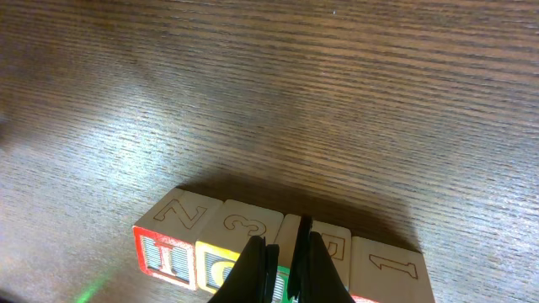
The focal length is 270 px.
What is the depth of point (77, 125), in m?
0.145
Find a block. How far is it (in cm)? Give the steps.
Position in the image: (167, 230)
Endpoints: (158, 277), (185, 191)
Size in the image = √((185 - 158)² + (277 - 191)²) = 90 px
True size ≈ 4.1 cm
Depth = focal length · true size / size in the image = 270 · 4.1 / 90 = 12.3 cm
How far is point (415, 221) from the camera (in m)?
0.110
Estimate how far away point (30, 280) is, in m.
0.250
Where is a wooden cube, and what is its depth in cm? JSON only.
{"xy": [390, 280], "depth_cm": 10.1}
